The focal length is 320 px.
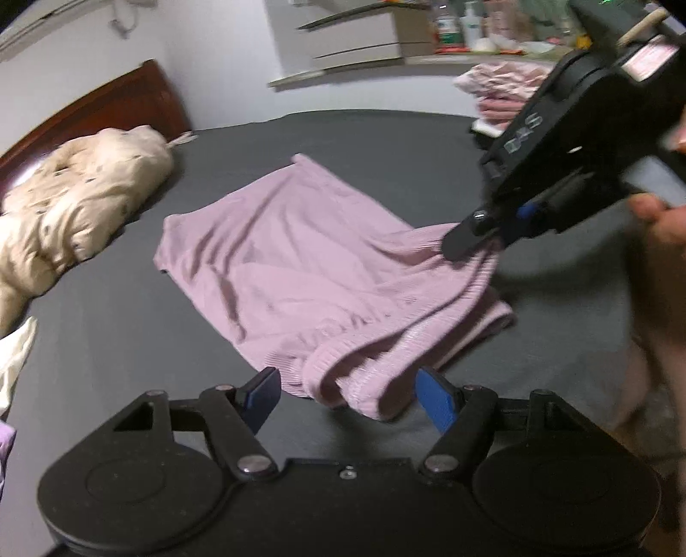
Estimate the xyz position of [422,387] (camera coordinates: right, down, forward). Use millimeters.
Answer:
(29, 38, 126)

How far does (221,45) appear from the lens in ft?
3.10

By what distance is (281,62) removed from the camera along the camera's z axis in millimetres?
832

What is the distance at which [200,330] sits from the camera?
0.27 meters

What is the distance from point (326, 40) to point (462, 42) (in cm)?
44.4

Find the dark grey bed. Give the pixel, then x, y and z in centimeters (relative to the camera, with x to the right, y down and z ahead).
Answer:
(107, 325), at (-30.3, 3.8, 31.3)

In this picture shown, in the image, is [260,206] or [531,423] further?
[260,206]

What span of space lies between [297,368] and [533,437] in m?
0.16

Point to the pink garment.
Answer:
(279, 256)

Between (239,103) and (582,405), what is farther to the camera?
(239,103)

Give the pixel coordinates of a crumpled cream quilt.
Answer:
(72, 205)

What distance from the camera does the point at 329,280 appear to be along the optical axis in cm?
26.7

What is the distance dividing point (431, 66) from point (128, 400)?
0.79m

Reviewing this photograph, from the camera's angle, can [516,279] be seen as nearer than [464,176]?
Yes

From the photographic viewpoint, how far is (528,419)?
73mm

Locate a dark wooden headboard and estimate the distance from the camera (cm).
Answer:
(107, 107), 114.5 cm

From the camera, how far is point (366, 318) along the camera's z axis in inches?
8.76

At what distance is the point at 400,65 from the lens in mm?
605

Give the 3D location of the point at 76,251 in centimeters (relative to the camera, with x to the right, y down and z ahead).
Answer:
(-59.0, -9.4, 49.6)

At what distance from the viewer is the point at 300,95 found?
0.89m

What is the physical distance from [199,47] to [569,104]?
166.8cm
